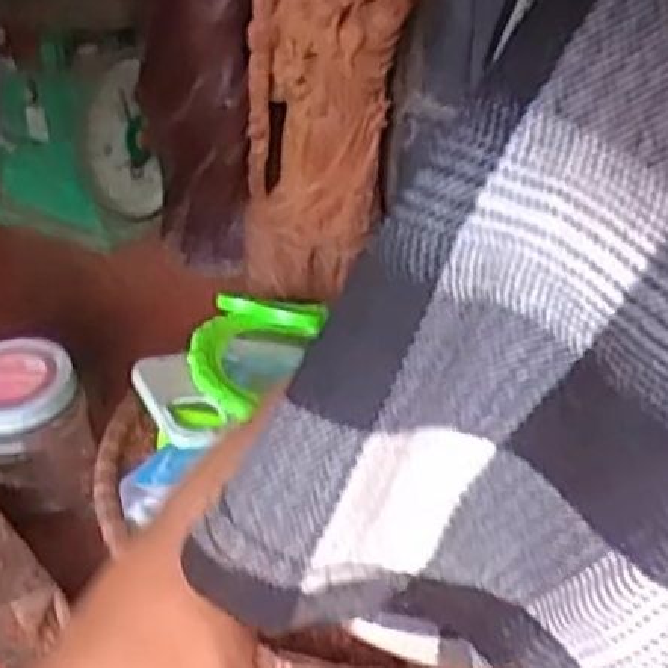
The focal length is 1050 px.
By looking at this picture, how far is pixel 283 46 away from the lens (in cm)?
70.3

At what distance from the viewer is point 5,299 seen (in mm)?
839

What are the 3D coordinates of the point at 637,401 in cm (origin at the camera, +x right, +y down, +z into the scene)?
(5.0, 1.1, 17.2)

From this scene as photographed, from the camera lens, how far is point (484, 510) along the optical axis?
20.2 centimetres

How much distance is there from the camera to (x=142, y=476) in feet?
1.921

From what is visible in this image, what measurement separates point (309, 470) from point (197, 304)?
2.413ft

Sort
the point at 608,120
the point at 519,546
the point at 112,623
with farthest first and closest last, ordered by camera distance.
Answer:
the point at 112,623, the point at 519,546, the point at 608,120

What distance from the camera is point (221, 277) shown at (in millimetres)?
891

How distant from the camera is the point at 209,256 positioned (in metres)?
0.881

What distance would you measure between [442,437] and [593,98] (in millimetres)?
66

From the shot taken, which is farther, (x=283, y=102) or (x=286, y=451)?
(x=283, y=102)

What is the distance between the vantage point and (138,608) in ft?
0.849

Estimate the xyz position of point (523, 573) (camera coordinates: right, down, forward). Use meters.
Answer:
(0.038, 0.048, 0.208)

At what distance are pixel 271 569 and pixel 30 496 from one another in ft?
1.507

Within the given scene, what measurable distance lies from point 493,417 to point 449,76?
60.4cm

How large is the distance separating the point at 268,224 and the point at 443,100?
15.8 cm

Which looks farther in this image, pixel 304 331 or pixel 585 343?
pixel 304 331

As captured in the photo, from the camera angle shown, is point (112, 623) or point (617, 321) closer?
point (617, 321)

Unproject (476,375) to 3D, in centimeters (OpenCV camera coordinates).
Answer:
(2.6, 0.8, 18.8)

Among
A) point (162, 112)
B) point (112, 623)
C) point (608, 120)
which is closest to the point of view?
point (608, 120)

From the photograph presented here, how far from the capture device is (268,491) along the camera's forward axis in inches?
7.23

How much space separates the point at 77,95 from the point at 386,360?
742mm

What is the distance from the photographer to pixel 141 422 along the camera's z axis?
0.665m
